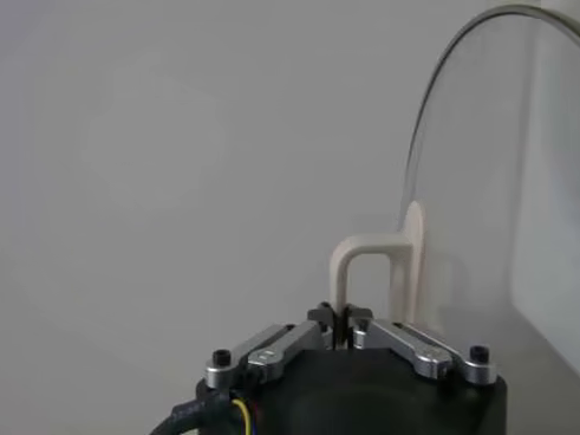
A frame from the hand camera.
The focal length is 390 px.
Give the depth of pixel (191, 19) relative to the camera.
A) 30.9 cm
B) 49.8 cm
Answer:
B)
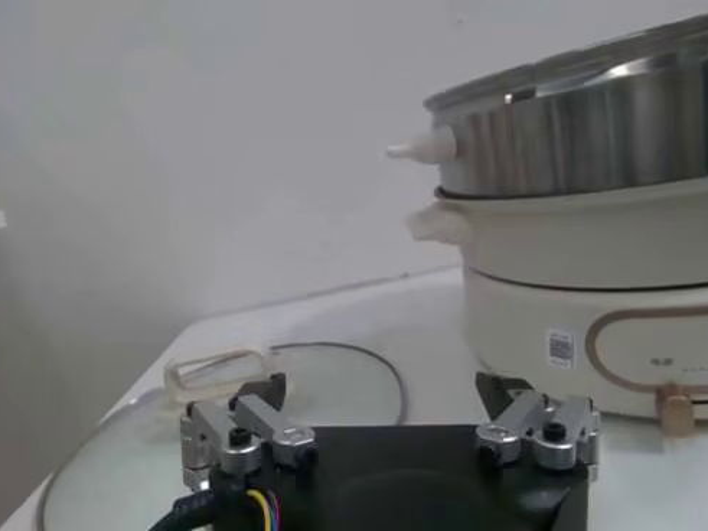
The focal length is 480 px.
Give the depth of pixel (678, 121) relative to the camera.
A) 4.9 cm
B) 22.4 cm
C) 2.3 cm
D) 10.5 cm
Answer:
B)
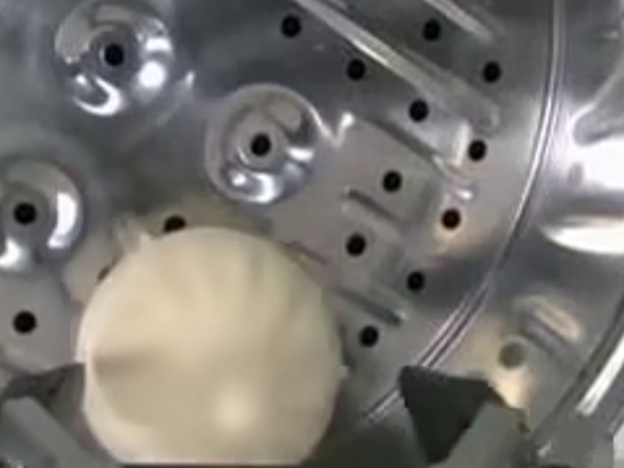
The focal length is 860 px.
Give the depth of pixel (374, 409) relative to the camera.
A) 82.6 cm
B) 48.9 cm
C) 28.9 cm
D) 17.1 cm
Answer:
C)
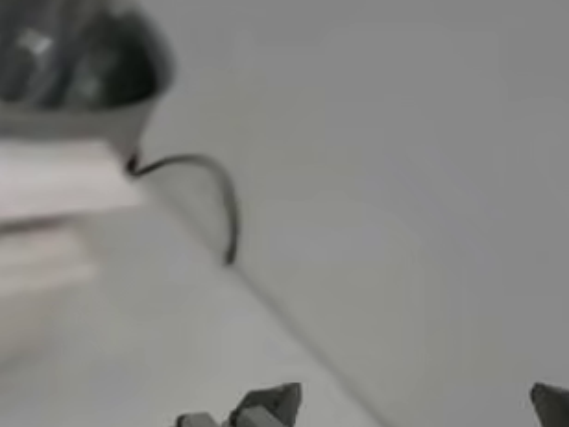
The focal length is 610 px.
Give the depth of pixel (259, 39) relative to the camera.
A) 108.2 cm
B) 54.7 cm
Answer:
B)
